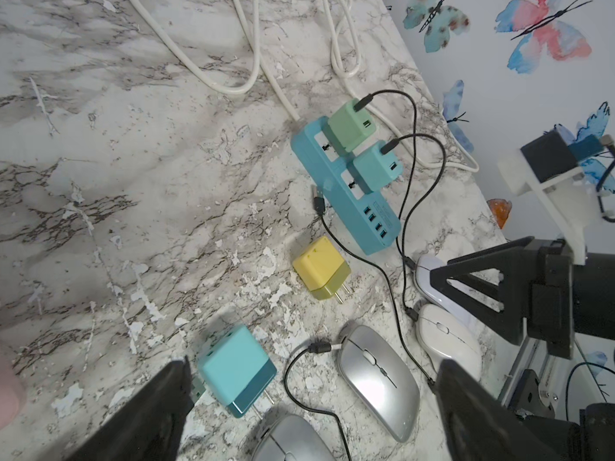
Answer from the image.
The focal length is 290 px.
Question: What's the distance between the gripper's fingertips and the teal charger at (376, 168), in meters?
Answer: Approx. 0.246 m

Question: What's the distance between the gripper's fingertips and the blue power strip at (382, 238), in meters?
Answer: Approx. 0.253 m

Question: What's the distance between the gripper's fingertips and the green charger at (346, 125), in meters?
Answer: Approx. 0.256 m

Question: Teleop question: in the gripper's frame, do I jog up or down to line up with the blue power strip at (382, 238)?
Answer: Down

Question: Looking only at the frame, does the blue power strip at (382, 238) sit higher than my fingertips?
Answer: Yes

